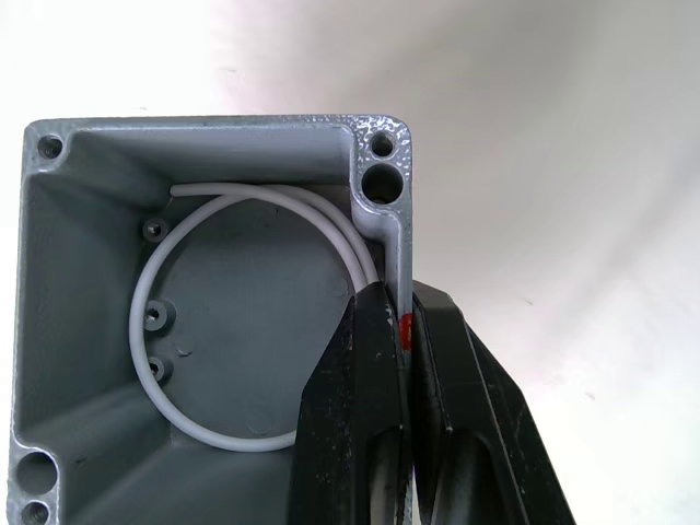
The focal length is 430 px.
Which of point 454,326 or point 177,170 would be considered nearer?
point 454,326

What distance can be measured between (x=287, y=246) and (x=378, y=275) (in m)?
0.02

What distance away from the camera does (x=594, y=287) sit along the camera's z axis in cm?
13.6

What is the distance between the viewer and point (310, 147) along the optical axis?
0.08 metres

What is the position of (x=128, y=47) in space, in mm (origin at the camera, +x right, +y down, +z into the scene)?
(-77, -74, 146)

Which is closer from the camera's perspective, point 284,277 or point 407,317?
point 407,317

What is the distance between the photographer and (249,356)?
0.11 metres

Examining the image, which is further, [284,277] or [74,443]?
[284,277]

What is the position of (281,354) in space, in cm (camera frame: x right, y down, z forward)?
(-1.8, 2.4, 10.9)

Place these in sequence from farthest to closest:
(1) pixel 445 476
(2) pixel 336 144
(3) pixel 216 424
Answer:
(3) pixel 216 424
(2) pixel 336 144
(1) pixel 445 476

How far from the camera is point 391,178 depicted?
0.257 ft

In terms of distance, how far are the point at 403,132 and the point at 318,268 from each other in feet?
0.15

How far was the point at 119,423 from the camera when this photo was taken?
0.09m

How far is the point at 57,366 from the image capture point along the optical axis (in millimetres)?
83

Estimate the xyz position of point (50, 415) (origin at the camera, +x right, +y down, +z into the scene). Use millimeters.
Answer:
(-58, 29, 81)

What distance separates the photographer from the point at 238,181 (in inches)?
4.11

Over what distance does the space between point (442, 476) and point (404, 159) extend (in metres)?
0.05

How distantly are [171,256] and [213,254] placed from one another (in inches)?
0.45

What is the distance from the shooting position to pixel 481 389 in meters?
0.06

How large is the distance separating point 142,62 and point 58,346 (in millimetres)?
106

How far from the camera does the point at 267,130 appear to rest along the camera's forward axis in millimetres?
74

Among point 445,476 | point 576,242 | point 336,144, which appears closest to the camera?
point 445,476

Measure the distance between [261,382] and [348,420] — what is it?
0.181 feet
